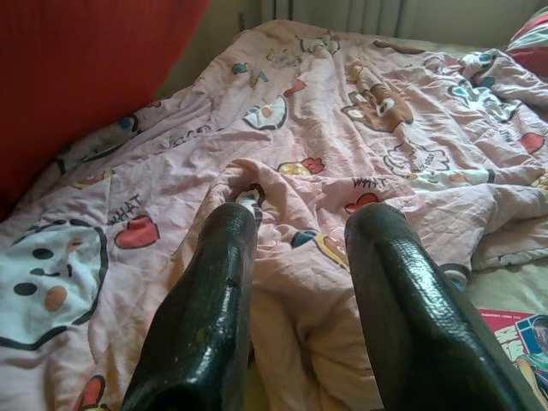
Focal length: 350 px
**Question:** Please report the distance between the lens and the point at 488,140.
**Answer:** 74.3 cm

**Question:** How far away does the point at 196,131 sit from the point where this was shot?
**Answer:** 74.8 cm

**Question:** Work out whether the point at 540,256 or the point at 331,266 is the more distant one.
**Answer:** the point at 540,256

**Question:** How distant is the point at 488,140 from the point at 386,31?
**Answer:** 83.1 cm

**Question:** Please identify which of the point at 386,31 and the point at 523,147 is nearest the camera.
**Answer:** the point at 523,147

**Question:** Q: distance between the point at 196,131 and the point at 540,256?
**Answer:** 66.8 cm

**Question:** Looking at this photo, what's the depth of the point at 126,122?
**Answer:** 77.4 cm

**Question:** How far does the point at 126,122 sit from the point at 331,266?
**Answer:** 62.4 cm

